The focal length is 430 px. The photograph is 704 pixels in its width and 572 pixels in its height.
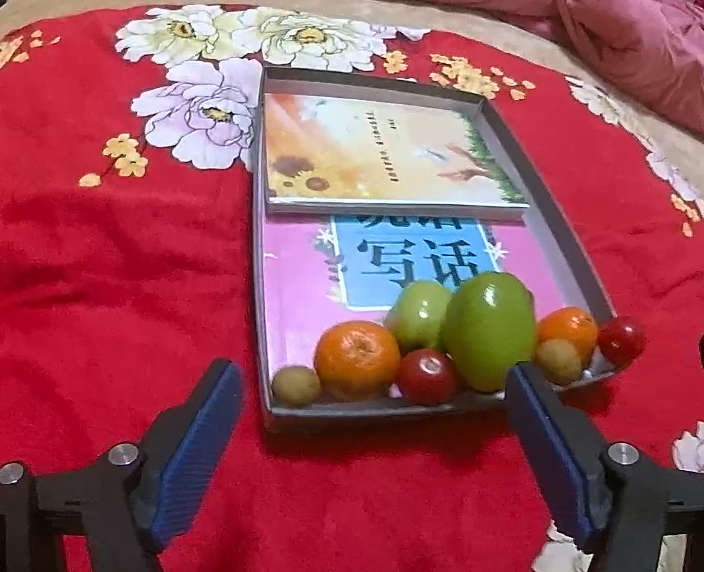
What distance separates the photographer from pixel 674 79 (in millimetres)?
539

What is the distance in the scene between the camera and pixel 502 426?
0.741ft

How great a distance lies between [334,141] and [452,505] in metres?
0.27

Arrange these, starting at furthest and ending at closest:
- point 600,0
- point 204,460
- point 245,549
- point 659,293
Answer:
point 600,0 > point 659,293 > point 245,549 > point 204,460

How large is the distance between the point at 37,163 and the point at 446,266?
307mm

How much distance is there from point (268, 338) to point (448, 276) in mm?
124

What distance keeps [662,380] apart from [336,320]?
0.24 meters

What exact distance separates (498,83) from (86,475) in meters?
0.52

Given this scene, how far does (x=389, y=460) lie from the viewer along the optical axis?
20.6cm

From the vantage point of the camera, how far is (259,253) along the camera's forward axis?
0.764ft

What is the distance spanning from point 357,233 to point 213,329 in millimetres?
114

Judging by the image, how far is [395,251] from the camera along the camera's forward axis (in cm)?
28.2

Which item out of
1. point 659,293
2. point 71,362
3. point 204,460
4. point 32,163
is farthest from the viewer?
point 659,293

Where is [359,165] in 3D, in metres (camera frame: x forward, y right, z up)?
(0.312, 0.005, 0.089)

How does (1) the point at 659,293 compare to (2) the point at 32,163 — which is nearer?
(2) the point at 32,163

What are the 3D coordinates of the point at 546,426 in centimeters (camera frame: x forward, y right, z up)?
(8.6, 4.3, -3.2)

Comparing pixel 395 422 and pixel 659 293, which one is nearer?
pixel 395 422

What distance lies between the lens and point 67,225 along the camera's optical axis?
23.2 cm

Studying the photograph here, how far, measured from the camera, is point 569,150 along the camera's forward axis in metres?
0.40

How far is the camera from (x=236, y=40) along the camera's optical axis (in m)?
0.39

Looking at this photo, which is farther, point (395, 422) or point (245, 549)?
point (395, 422)

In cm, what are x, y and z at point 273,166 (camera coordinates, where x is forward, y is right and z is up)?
(29.3, -5.6, 8.3)

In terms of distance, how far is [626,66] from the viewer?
0.56 meters
